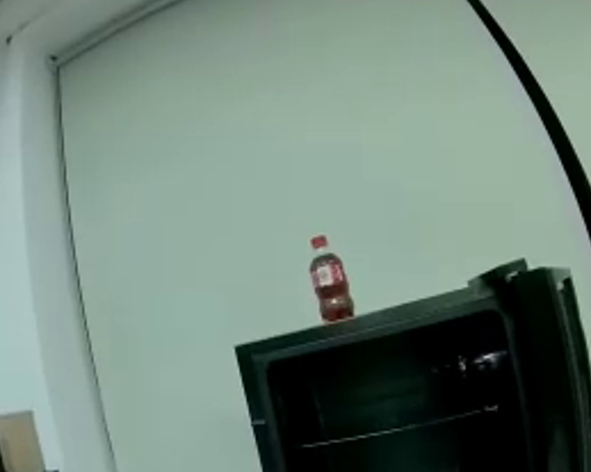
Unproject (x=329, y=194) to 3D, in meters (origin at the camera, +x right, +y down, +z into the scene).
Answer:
(0.105, -0.126, 1.089)

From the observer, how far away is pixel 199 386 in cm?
96.2

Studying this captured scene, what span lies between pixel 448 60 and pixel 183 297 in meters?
1.21

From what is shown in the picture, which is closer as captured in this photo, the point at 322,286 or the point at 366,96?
the point at 322,286

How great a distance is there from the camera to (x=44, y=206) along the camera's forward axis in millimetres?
1126

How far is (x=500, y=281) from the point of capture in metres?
0.42

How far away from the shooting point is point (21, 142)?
1.11 metres

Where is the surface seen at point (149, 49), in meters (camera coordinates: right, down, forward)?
(-0.589, -0.840, 1.387)

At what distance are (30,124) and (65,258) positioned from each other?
2.011 ft

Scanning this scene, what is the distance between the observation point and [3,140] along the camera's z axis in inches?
44.85

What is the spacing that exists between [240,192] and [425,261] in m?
0.60

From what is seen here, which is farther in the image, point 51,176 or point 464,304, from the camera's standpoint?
point 51,176

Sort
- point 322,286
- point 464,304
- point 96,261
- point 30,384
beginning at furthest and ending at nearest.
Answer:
point 96,261 → point 30,384 → point 322,286 → point 464,304

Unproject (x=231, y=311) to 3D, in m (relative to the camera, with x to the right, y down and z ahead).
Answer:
(-0.192, 0.226, 1.018)

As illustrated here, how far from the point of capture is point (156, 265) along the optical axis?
3.602 ft

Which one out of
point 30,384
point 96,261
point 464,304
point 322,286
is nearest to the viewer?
point 464,304

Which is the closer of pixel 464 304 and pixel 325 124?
pixel 464 304

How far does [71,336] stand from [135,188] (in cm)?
59.4

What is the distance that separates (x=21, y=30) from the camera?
1306 millimetres

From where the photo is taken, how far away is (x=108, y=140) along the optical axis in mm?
1281

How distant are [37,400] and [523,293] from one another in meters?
1.26

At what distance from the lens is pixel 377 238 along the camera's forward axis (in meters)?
1.04

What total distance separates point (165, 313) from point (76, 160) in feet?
2.62
